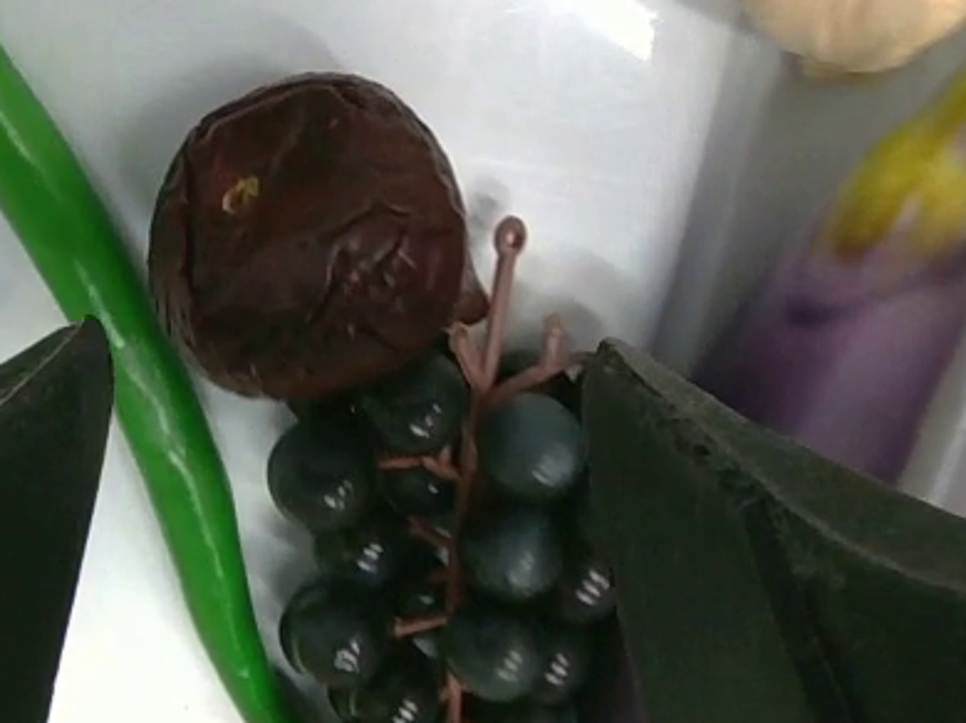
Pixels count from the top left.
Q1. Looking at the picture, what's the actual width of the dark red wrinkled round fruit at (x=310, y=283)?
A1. I'd say 1.8 inches.

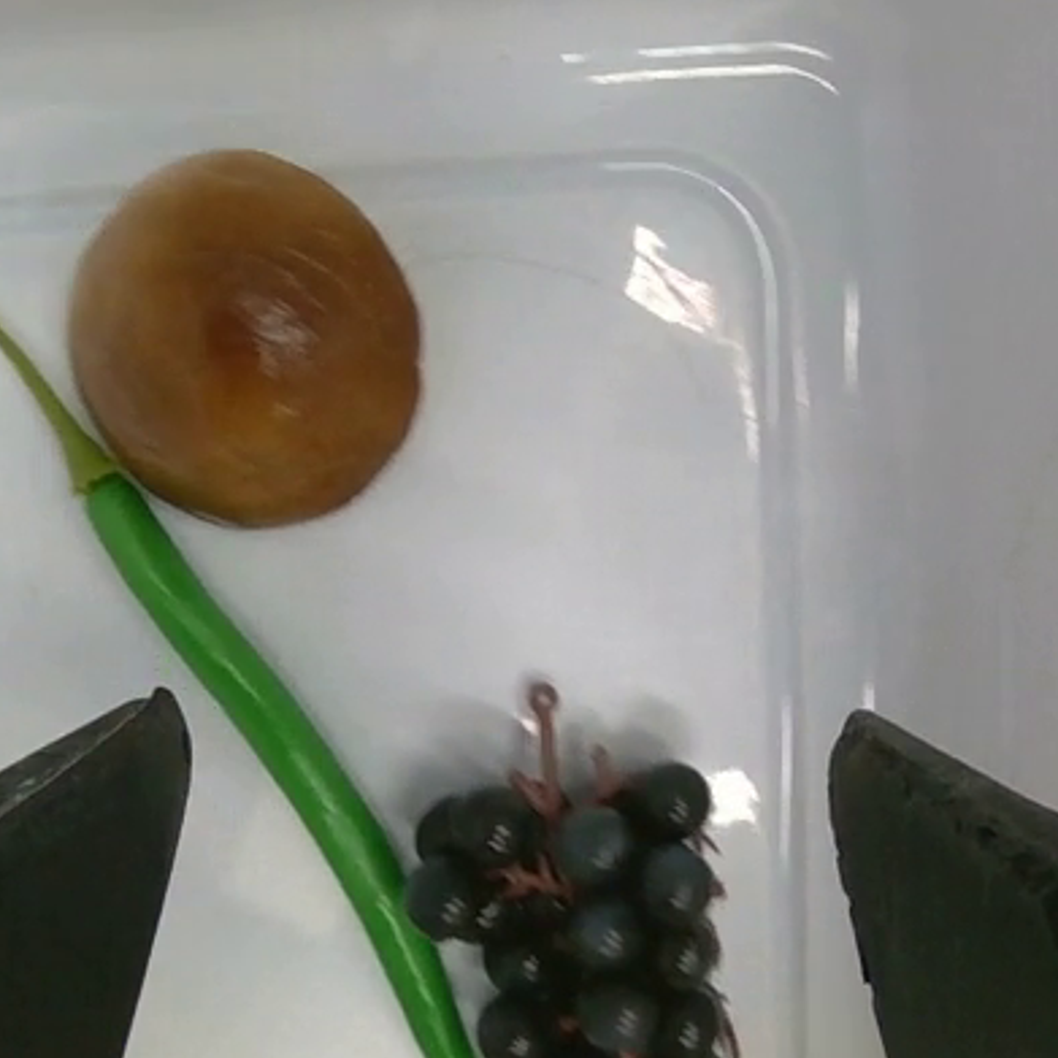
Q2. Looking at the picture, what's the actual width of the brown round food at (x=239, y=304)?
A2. I'd say 2.9 inches.

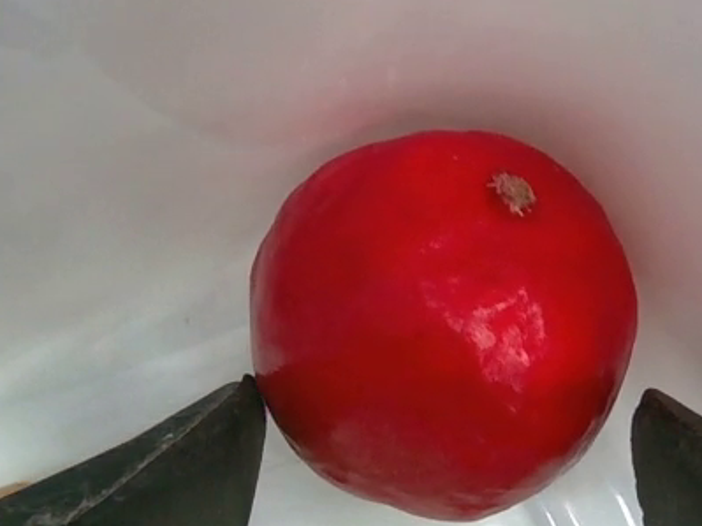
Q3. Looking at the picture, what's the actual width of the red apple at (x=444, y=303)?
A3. I'd say 2.8 inches.

